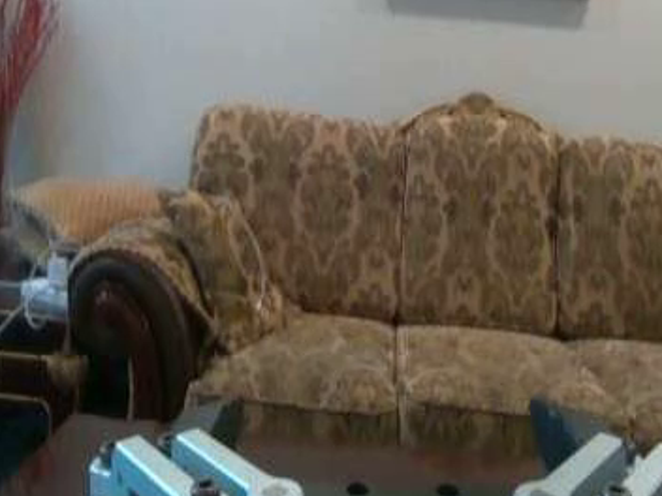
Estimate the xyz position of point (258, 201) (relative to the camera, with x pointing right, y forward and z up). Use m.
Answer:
(-0.242, 2.064, 0.119)

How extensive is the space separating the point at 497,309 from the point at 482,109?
1.850 ft

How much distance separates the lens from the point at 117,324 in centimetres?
153.5

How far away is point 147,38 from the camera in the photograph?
7.776ft

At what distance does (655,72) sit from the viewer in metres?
2.23

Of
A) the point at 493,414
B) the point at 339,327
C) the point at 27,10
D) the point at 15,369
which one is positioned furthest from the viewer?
the point at 27,10

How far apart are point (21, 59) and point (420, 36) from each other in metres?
1.51

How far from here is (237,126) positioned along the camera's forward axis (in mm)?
2100

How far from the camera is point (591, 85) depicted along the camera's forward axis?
7.394 ft

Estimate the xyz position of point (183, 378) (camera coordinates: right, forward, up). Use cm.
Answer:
(-36.6, 154.7, -24.2)

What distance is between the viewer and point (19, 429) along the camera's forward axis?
1.73 metres

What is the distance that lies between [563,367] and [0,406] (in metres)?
1.53

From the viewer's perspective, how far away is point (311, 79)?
2.34m

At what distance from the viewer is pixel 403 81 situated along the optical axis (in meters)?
2.31

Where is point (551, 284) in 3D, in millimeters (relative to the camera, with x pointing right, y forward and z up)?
(735, 2004, -90)

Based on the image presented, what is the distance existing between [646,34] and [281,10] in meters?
1.38

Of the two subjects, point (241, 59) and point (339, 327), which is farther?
point (241, 59)

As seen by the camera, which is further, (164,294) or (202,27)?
(202,27)

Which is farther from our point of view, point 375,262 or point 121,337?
point 375,262

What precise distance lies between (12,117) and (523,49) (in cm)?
194.1

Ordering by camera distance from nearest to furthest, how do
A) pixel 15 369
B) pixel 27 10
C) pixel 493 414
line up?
pixel 493 414, pixel 15 369, pixel 27 10

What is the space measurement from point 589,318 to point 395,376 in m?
0.77

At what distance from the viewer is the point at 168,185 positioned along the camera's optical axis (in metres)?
2.39
